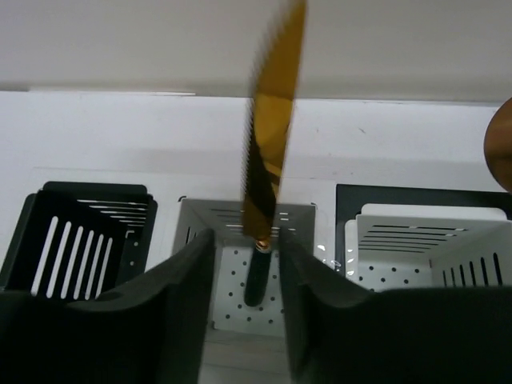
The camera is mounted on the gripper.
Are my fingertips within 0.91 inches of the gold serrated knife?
no
